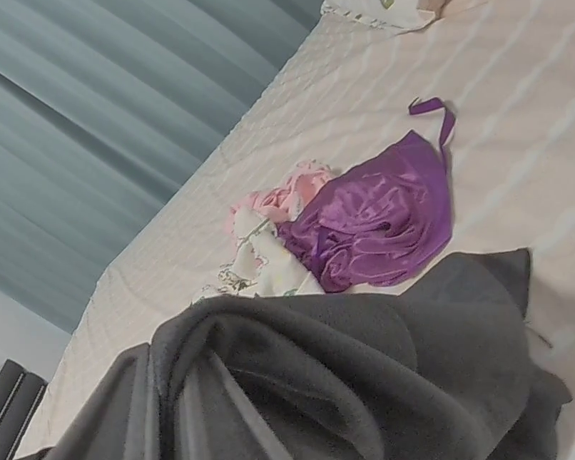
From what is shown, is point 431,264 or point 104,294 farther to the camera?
point 104,294

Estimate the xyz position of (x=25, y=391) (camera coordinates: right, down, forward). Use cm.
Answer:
(-176.0, 127.3, 217.0)

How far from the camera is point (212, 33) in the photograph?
4.600 ft

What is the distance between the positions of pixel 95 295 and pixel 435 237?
1617mm

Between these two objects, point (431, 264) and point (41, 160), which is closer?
point (431, 264)

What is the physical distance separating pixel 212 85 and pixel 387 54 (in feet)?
3.493

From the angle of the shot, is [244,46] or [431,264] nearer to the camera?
[431,264]

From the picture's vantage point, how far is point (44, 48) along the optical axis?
1.322 meters

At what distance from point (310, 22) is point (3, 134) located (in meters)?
1.711

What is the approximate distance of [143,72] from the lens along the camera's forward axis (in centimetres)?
146.5

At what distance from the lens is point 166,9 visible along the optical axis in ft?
4.298

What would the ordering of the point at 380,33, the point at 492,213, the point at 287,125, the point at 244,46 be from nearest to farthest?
1. the point at 492,213
2. the point at 380,33
3. the point at 287,125
4. the point at 244,46

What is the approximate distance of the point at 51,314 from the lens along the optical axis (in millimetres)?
2538

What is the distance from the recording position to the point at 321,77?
891 millimetres

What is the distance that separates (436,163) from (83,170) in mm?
1825

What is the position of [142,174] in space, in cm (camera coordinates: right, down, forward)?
(-73.7, -27.5, 179.3)

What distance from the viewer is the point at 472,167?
0.410 meters

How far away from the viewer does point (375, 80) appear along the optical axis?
662 millimetres

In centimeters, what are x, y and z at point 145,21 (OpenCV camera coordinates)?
(-56.3, -88.3, 132.7)

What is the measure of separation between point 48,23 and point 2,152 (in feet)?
2.797

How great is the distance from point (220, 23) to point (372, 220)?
1315mm

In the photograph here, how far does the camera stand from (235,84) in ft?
5.099

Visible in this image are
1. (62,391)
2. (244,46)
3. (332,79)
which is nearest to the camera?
(332,79)
